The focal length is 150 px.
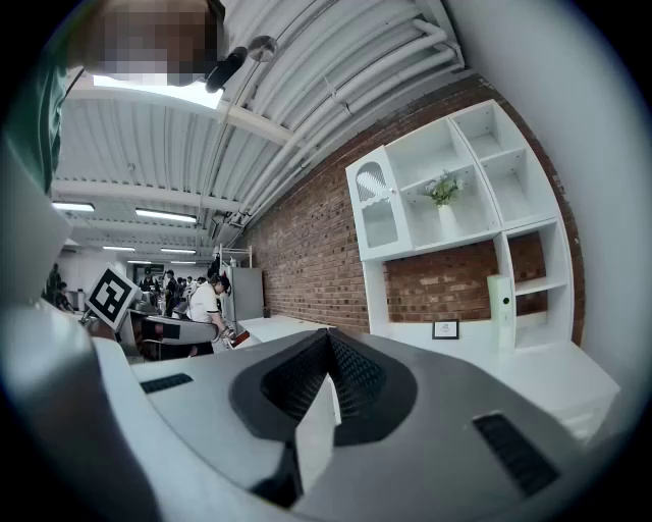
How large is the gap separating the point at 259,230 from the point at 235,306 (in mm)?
1595

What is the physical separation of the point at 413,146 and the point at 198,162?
2.823 metres

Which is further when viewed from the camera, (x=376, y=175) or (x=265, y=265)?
(x=265, y=265)

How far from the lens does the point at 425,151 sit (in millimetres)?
776

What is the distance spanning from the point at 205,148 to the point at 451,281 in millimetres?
3140

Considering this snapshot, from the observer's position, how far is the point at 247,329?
4.871ft

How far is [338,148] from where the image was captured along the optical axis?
5.099ft

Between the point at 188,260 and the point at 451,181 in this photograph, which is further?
the point at 188,260

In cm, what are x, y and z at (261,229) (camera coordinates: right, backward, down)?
(-133.5, -296.2, -53.4)

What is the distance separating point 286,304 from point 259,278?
2.895 feet

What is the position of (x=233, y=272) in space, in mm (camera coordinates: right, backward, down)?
(-1551, -2322, 278)

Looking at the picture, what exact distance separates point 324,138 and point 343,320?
77.21 inches

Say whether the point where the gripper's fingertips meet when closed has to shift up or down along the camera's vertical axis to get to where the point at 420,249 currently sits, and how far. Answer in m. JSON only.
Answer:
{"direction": "up", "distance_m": 0.086}

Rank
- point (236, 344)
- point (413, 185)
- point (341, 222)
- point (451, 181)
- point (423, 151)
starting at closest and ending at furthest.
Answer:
point (451, 181) < point (413, 185) < point (423, 151) < point (341, 222) < point (236, 344)

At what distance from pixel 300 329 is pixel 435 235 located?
1400mm

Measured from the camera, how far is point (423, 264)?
929 mm

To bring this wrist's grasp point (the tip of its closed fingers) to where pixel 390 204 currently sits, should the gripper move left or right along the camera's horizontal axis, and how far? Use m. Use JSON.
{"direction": "right", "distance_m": 0.356}

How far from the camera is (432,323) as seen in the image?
2.569ft

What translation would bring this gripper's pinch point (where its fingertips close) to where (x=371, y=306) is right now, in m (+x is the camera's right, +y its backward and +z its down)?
(0.270, -0.755, 0.244)

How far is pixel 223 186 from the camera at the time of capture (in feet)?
8.048

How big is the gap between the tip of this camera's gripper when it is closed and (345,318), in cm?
137.7

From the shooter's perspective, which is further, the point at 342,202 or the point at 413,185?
the point at 342,202

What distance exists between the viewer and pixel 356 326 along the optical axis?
1279 millimetres

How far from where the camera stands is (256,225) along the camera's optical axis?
322.6 centimetres

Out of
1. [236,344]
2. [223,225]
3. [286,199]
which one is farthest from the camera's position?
[223,225]

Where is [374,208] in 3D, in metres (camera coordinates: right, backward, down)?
(0.279, -0.854, -0.279)

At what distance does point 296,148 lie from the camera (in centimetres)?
175.4
